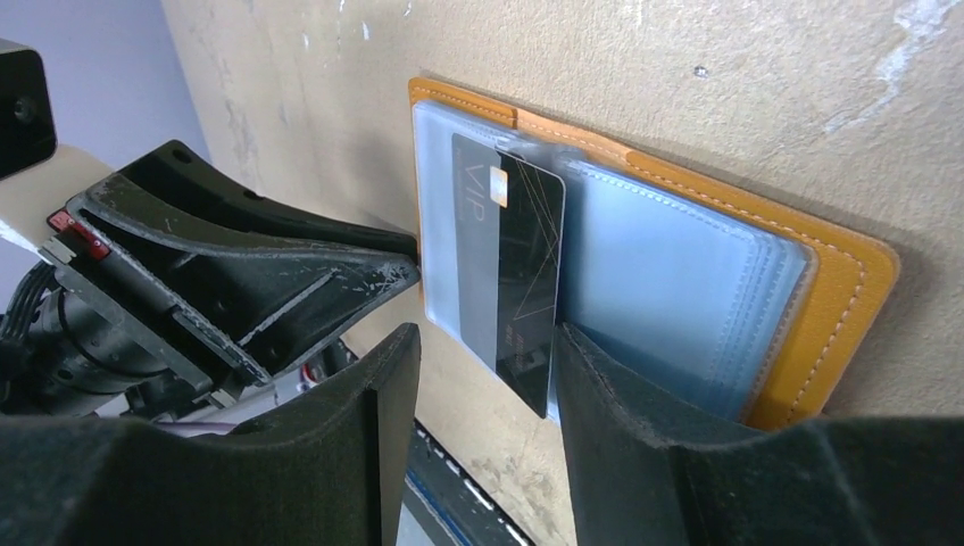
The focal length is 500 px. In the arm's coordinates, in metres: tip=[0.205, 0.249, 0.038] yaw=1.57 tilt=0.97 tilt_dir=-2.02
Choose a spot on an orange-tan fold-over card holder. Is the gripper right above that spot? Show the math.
Orange-tan fold-over card holder: pixel (858, 264)
Going straight down, the gripper lands at: (523, 314)
Offset right in the picture ≈ 0.077 m
Offset up in the picture ≈ 0.047 m
Picture right, in the arm's axes = (cos(yaw), sin(yaw)) = (cos(1.57), sin(1.57)) = (0.001, 1.000)
Picture up, in the arm's axes = (-sin(yaw), cos(yaw)) = (-1.000, 0.001)
Move = offset right × picture right + offset up × picture up = 0.077 × (0.001, 1.000) + 0.047 × (-1.000, 0.001) = (-0.047, 0.077) m
New position = tip + move = (0.205, 0.249) + (-0.047, 0.077) = (0.158, 0.326) m
Distance to move = √((-0.047)² + 0.077²) = 0.090 m
Lined up (within 0.02 m)? 0.090 ≥ 0.02, so no
